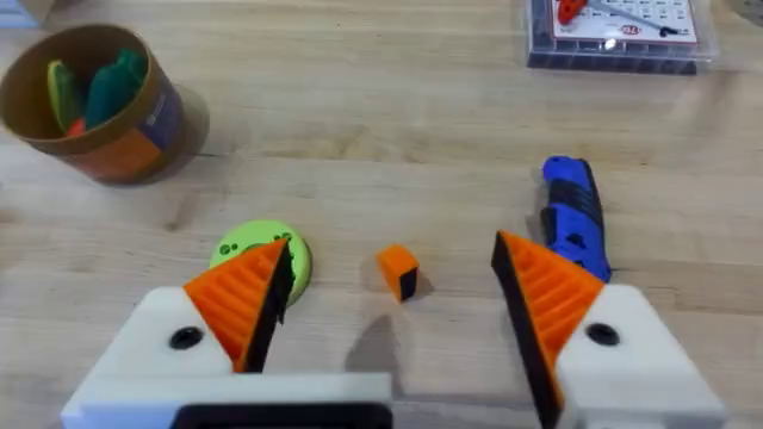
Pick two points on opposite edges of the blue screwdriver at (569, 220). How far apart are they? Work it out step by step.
Physical size ≈ 5.1 cm
Endpoints: (542, 224), (602, 216)
Size in the image = √((602 - 542)² + (224 - 216)²) = 61 px
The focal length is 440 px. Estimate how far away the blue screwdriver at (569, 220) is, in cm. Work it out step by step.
Distance = focal length × physical size / size in the image = 440 × 5.1 / 61 = 36.8 cm
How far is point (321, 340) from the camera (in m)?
0.386
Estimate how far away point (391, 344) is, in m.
0.382
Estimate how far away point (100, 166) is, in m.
0.408
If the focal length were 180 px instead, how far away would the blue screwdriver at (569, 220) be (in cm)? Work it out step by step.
Distance = focal length × physical size / size in the image = 180 × 5.1 / 61 = 15.0 cm
